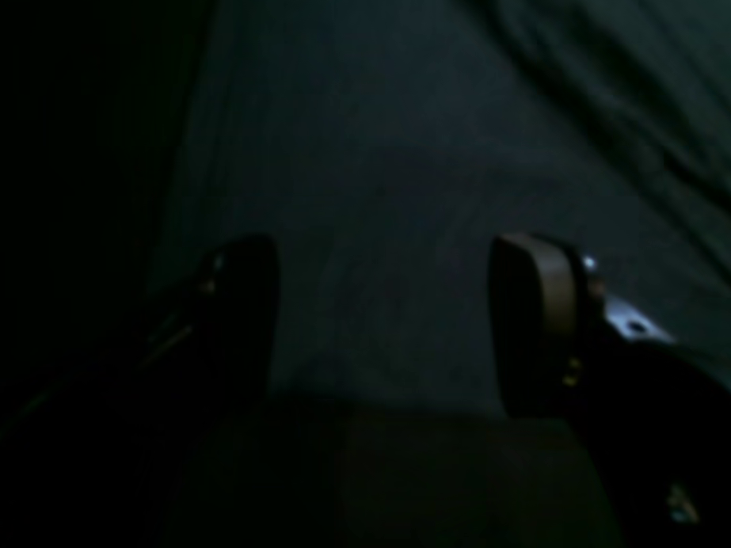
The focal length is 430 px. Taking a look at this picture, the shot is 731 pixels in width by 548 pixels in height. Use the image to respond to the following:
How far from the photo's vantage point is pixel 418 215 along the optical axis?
0.685 ft

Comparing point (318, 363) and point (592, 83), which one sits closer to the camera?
point (318, 363)

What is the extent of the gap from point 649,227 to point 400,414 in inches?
8.02

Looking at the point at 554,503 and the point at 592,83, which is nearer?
the point at 554,503

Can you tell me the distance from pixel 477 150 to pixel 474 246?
0.056m

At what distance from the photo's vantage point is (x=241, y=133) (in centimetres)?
19.3

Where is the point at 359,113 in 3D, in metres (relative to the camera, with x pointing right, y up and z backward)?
(-0.003, 0.079, -0.216)

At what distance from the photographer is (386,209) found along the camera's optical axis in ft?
0.670

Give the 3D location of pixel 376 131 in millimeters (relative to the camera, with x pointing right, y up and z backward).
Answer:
(6, 71, -216)

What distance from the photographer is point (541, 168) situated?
0.241 m

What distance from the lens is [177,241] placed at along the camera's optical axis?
0.556 ft

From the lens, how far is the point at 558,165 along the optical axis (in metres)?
0.246

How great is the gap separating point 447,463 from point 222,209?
0.138 meters

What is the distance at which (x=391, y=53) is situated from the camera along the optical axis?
0.233 meters

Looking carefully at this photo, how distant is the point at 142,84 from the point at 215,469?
15.7 centimetres

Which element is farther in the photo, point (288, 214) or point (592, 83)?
point (592, 83)

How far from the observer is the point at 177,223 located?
0.171m

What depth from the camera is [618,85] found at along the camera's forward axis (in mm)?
271

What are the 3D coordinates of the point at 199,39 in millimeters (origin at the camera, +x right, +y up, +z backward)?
(-75, 107, -202)

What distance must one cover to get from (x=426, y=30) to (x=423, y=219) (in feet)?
0.379

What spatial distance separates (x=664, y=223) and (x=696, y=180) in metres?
0.048
